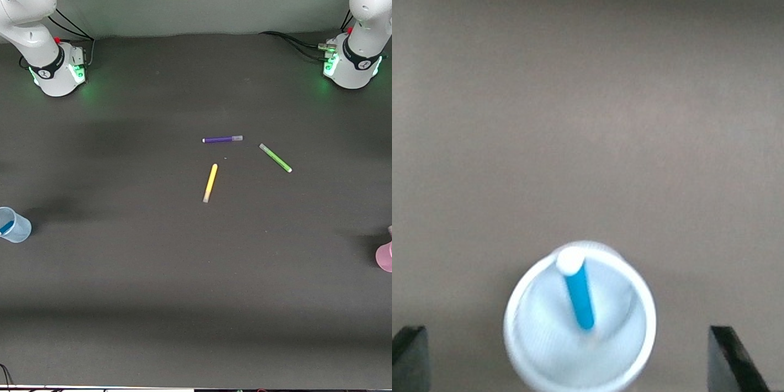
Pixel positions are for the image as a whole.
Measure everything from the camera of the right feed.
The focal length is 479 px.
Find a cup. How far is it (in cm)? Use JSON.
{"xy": [611, 364], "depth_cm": 31.9}
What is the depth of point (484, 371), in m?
0.379
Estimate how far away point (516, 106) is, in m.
0.392
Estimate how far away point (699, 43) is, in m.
0.399
